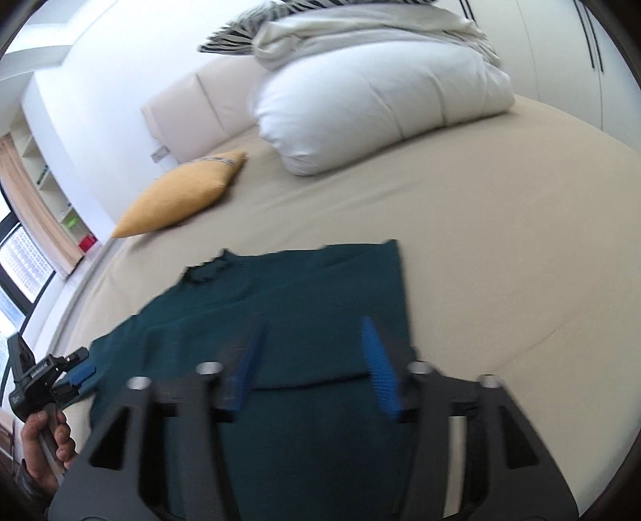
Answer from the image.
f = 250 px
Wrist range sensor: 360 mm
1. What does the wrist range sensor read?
360 mm
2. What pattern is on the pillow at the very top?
It has black and white zebra-like stripes.
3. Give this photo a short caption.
A robot gripper reaches over a garment laid out on a bed.
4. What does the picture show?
A wrist-camera view shows black gripper jaws with blue pads above a dark teal garment on a beige bed, with a yellow cushion and folded white bedding behind it and a hand holding another gripper at the left.
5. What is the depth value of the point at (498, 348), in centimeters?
15.2
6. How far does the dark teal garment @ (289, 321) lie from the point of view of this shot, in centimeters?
25.6
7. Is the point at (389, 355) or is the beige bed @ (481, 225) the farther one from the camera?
beige bed @ (481, 225)
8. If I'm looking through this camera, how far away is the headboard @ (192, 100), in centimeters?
129.6
